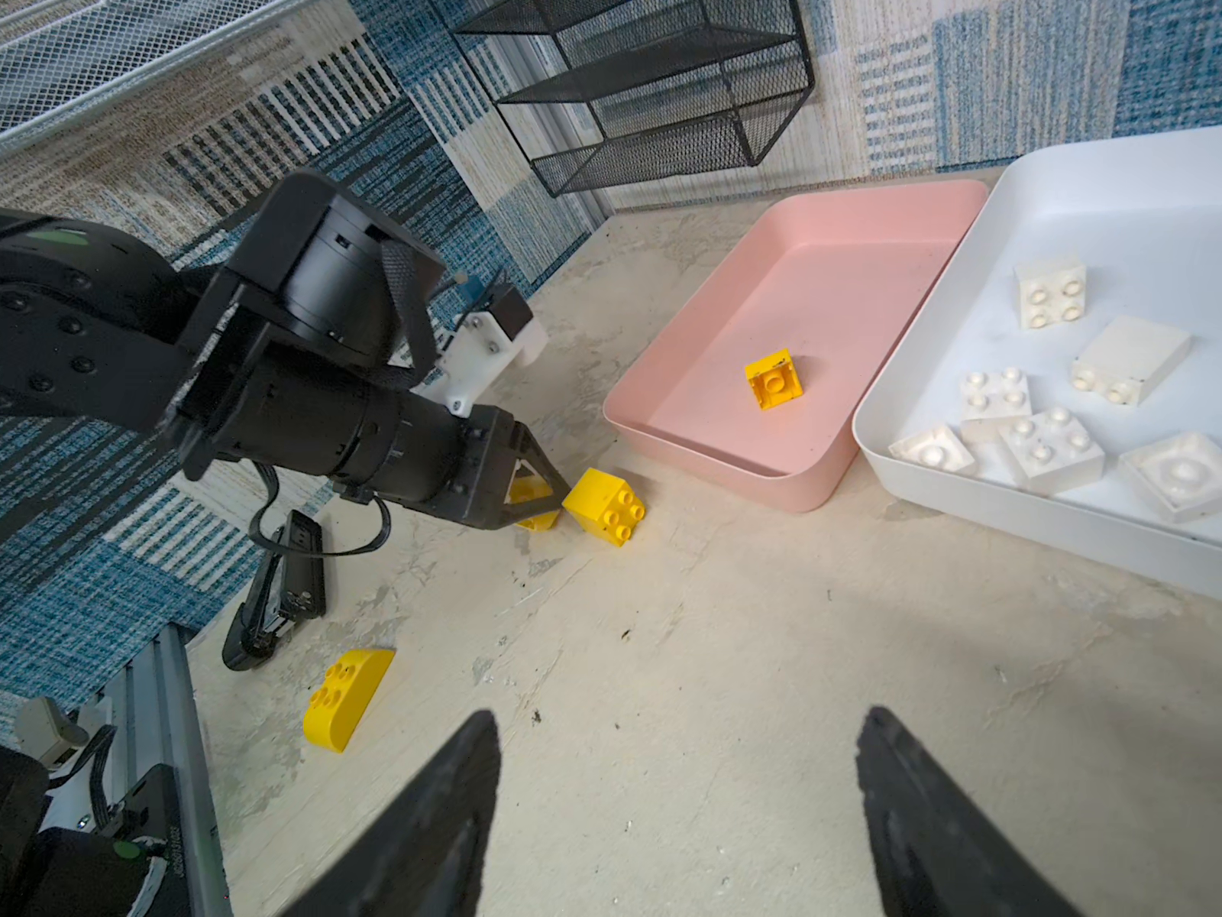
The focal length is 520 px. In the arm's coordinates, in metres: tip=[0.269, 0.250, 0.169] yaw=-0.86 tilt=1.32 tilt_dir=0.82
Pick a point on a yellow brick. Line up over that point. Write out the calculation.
Yellow brick: at (771, 374)
Where the gripper would land: (841, 900)
Error right in the image ~ 0.023 m, ignoring height (the point only appears left of the landing spot because of the viewpoint)
Error up in the image ~ 0.257 m
Image right, in the arm's axes = (cos(yaw), sin(yaw)) = (cos(-0.86), sin(-0.86)) = (0.652, -0.758)
Image up, in the arm's axes = (-sin(yaw), cos(yaw)) = (0.758, 0.652)
Move = error right * image right + error up * image up = 0.023 * (0.652, -0.758) + 0.257 * (0.758, 0.652) = (0.210, 0.150) m
Target = tip + move = (0.269, 0.250) + (0.210, 0.150) = (0.479, 0.400) m
Length of the move = sqrt(0.210**2 + 0.150**2) = 0.258 m
Lined up to begin with (within 0.02 m)? 0.258 >= 0.02, so no
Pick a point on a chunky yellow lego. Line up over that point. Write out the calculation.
Chunky yellow lego: at (338, 704)
Where the gripper would land: (841, 900)
Error right in the image ~ -0.301 m
Error up in the image ~ 0.114 m
Image right, in the arm's axes = (cos(yaw), sin(yaw)) = (cos(-0.86), sin(-0.86)) = (0.652, -0.758)
Image up, in the arm's axes = (-sin(yaw), cos(yaw)) = (0.758, 0.652)
Move = error right * image right + error up * image up = -0.301 * (0.652, -0.758) + 0.114 * (0.758, 0.652) = (-0.110, 0.302) m
Target = tip + move = (0.269, 0.250) + (-0.110, 0.302) = (0.159, 0.552) m
Length of the move = sqrt((-0.110)**2 + 0.302**2) = 0.321 m
Lined up to begin with (within 0.02 m)? 0.321 >= 0.02, so no
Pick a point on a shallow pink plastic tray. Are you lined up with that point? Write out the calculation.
Shallow pink plastic tray: at (822, 284)
Where the gripper would land: (841, 900)
Error right in the image ~ 0.079 m, ignoring height (the point only appears left of the landing spot because of the viewpoint)
Error up in the image ~ 0.371 m
Image right, in the arm's axes = (cos(yaw), sin(yaw)) = (cos(-0.86), sin(-0.86)) = (0.652, -0.758)
Image up, in the arm's axes = (-sin(yaw), cos(yaw)) = (0.758, 0.652)
Move = error right * image right + error up * image up = 0.079 * (0.652, -0.758) + 0.371 * (0.758, 0.652) = (0.333, 0.182) m
Target = tip + move = (0.269, 0.250) + (0.333, 0.182) = (0.602, 0.432) m
Length of the move = sqrt(0.333**2 + 0.182**2) = 0.379 m
Lined up (within 0.02 m)? 0.379 >= 0.02, so no
